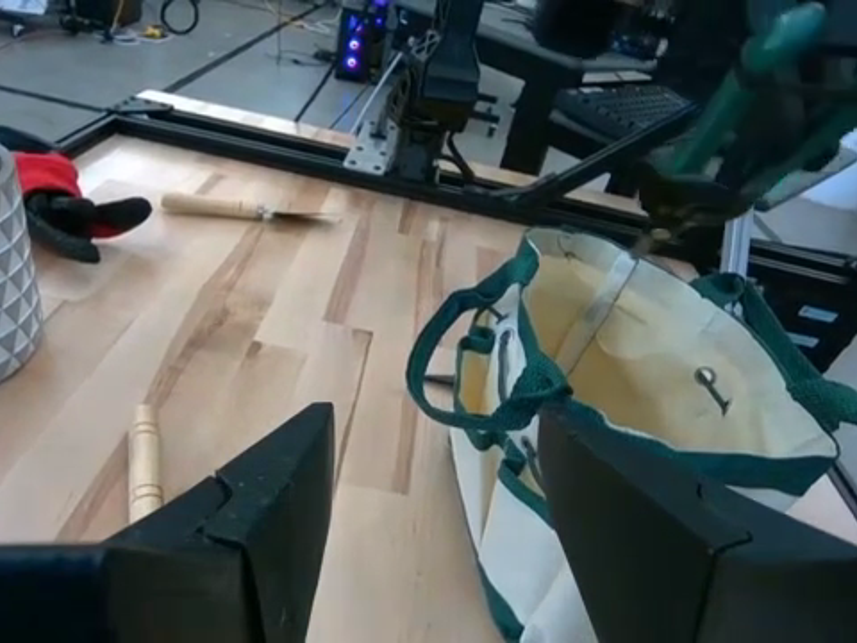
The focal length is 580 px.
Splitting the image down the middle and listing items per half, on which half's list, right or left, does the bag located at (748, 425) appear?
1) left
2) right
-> 2
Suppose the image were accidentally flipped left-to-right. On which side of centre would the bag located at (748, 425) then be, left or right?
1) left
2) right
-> 1
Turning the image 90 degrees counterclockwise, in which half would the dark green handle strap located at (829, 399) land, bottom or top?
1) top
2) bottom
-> 1
